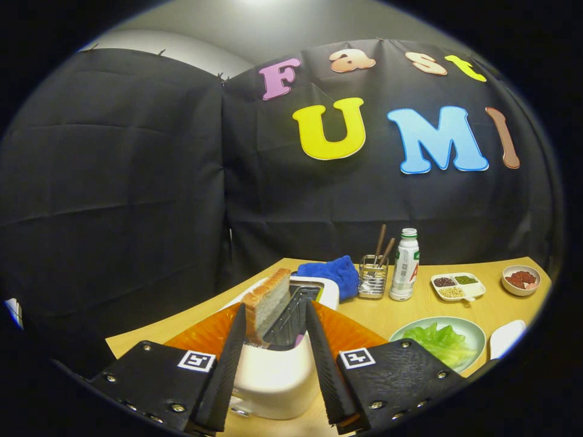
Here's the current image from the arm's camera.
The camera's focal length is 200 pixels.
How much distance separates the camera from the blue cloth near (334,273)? 52.0 cm.
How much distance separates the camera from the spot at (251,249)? 98.9 cm.
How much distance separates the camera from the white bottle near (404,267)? 40.0 cm.
